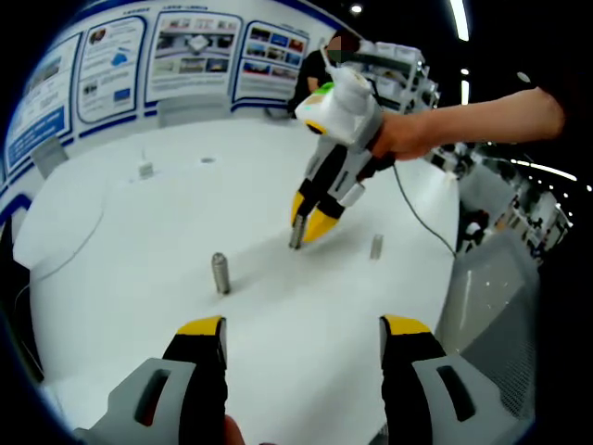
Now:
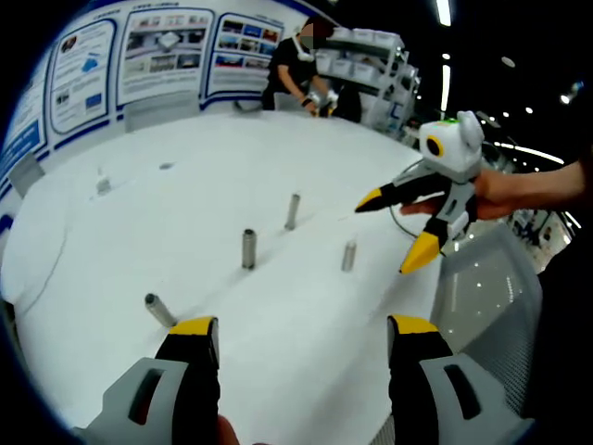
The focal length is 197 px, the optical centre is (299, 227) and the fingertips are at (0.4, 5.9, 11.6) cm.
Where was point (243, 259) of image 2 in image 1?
[290, 239]
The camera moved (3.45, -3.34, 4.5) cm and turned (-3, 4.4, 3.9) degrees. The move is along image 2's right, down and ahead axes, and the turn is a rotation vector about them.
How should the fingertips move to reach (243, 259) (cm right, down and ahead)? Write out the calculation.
In image 1: (290, 239)
Lens distortion: too large to triangulate
Estimated depth ≈ 22.4 cm
Right of the camera ≈ -6.7 cm
Down from the camera ≈ 3.8 cm
Offset = (right, down, depth) - fingertips = (-6.7, 3.8, 22.4) - (0.4, 5.9, 11.6) = (-7.1, -2.1, 10.8) cm
Would the fingertips close on that exact spot? no
